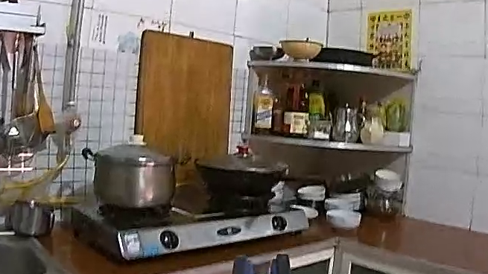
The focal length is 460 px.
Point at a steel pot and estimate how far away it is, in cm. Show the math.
Pixel: (133, 178)
Opposite edges: (93, 186), (174, 164)
Size in the image = √((174 − 93)² + (186 − 164)²) = 84 px
Actual size ≈ 24.7 cm
Depth = focal length × actual size / size in the image = 460 × 24.7 / 84 = 135.3 cm
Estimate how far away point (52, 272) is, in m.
0.999
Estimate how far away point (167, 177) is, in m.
1.317
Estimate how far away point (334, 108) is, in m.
2.111
